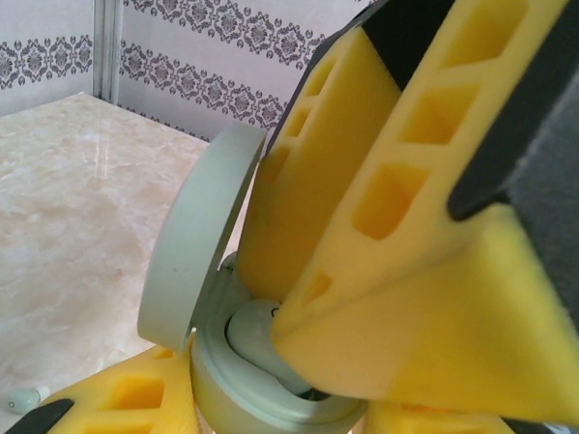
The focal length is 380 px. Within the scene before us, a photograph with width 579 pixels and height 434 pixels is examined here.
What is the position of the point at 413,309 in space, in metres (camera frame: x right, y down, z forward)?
(0.013, 0.010, 0.041)

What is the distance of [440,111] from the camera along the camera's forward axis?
50 millimetres

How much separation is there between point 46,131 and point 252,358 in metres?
0.664

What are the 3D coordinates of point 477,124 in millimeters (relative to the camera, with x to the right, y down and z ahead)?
(20, -10, 40)

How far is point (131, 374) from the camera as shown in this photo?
0.068 m

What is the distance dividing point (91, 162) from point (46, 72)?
0.242 meters

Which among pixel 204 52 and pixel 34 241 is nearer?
pixel 34 241

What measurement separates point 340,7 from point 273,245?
0.664 metres

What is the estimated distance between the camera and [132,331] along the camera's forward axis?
35.3 cm

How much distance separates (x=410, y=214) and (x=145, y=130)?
72.4 cm

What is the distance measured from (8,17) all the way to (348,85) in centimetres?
69.5

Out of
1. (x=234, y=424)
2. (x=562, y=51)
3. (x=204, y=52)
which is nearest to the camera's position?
(x=562, y=51)

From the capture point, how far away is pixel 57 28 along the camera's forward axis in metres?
0.645

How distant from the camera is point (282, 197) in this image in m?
0.084

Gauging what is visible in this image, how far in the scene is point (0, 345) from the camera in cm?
30.3

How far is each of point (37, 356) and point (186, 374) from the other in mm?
318

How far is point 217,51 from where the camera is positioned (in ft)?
2.369

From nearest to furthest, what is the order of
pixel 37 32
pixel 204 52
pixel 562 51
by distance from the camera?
pixel 562 51 < pixel 37 32 < pixel 204 52

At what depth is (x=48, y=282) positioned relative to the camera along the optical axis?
36.7 cm

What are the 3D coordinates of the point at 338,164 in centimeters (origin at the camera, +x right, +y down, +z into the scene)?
(1.1, -1.2, 8.7)

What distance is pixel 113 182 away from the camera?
536 mm

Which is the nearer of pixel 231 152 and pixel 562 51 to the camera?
pixel 562 51
